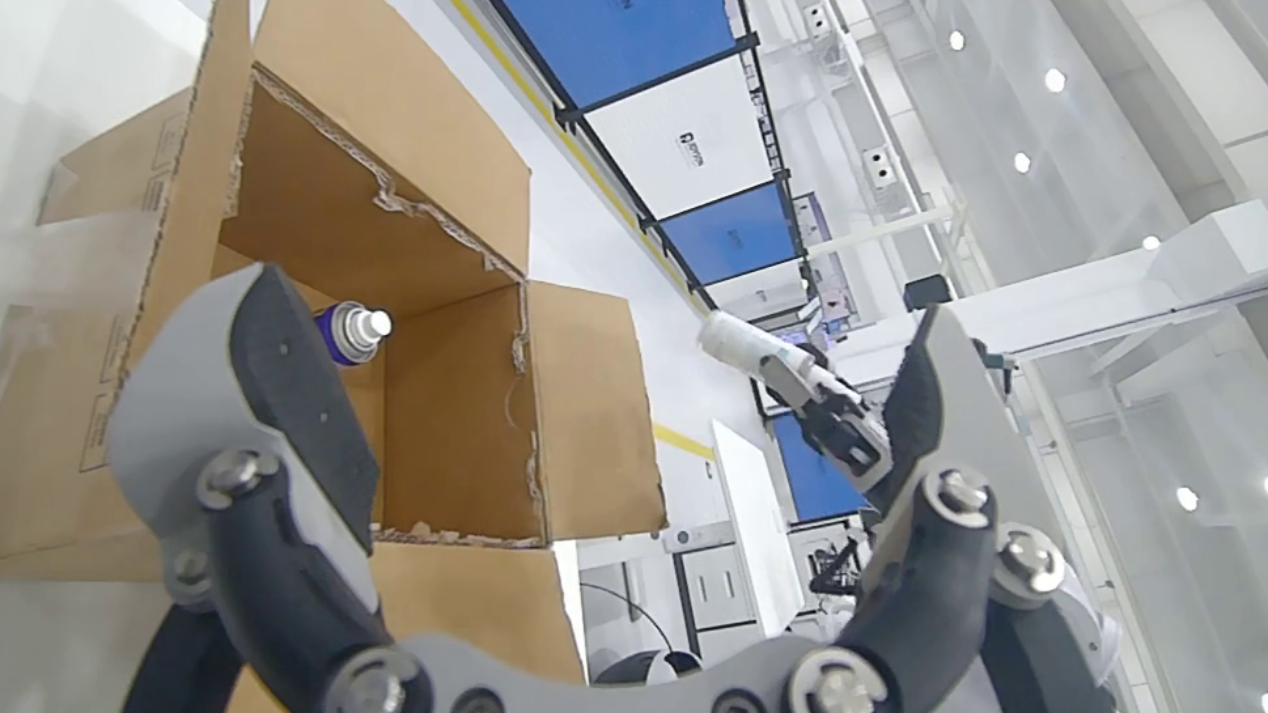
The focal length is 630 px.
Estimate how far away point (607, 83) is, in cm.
340.7
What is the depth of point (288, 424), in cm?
8.7
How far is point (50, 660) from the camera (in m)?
0.29
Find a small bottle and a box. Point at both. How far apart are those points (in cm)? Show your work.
Small bottle: at (353, 330), depth ≈ 41.5 cm
Box: at (325, 148), depth ≈ 38.2 cm
Difference across the image ≈ 11.5 cm
Depth difference = 41.5 − 38.2 = 3.3 cm
Total distance = √(difference across the image² + depth difference²) = √(11.5² + 3.3²) = 12.0 cm
